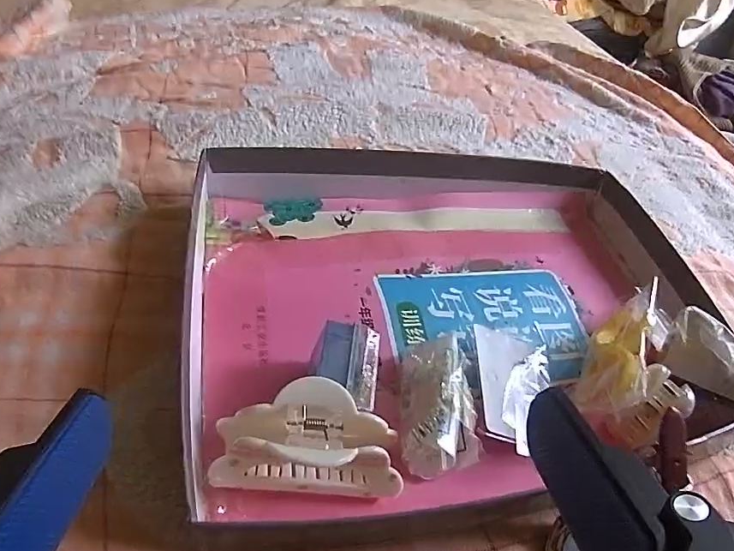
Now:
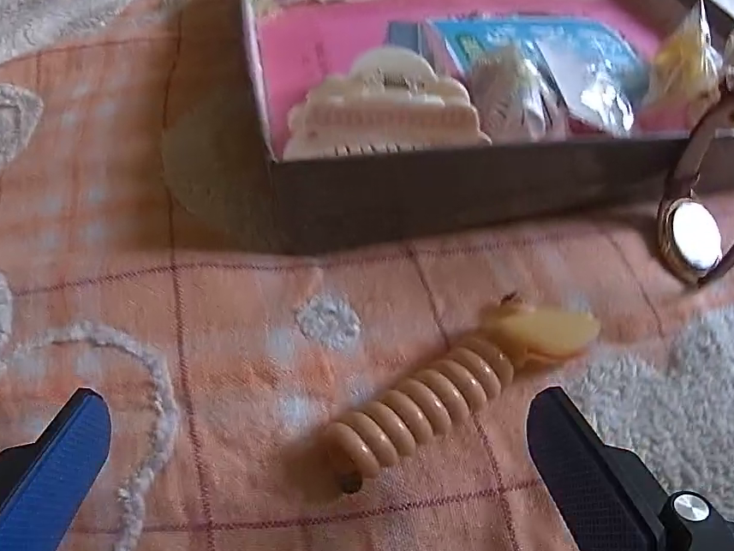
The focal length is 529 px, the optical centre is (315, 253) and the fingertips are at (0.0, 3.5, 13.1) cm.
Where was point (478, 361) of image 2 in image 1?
out of view
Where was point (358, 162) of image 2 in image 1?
[266, 526]
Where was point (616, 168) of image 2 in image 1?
[513, 502]
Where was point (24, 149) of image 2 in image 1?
out of view
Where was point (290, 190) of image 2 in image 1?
[208, 531]
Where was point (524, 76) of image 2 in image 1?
[447, 399]
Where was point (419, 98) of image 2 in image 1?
[334, 446]
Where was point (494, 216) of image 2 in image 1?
[393, 535]
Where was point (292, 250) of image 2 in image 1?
out of view
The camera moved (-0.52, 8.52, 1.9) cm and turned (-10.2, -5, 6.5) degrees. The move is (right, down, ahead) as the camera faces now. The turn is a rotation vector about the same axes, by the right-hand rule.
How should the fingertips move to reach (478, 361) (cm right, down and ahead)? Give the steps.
Match in image 1: out of view, so can't triangulate
Depth ≈ 13.2 cm
Right of the camera ≈ 4.3 cm
Down from the camera ≈ 2.8 cm
Offset = (right, down, depth) − fingertips = (4.3, 2.8, 13.2) − (0.0, 3.5, 13.1) = (4.3, -0.7, 0.1) cm
If I closed now, would that point be between the fingertips? maybe
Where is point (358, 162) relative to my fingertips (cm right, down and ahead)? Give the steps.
Match in image 1: (266, 526)
Lens distortion: too large to triangulate
Depth ≈ 14.6 cm
Right of the camera = (x − centre x) × depth ÷ focal length = (358 − 315) × 14.6 ÷ 529 = 1.2 cm
Down from the camera = (y − centre y) × depth ÷ focal length = (162 − 253) × 14.6 ÷ 529 = -2.5 cm
Offset = (right, down, depth) − fingertips = (1.2, -2.5, 14.6) − (0.0, 3.5, 13.1) = (1.2, -6.0, 1.5) cm
If I closed now, would that point be between the fingertips? no
